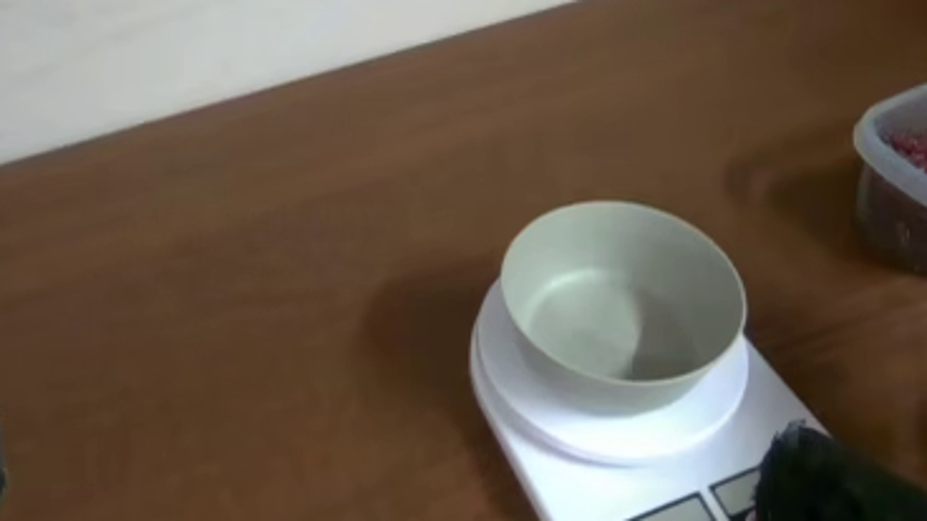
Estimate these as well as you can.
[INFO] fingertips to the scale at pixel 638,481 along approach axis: 22.1 cm.
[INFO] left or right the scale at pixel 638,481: Right.
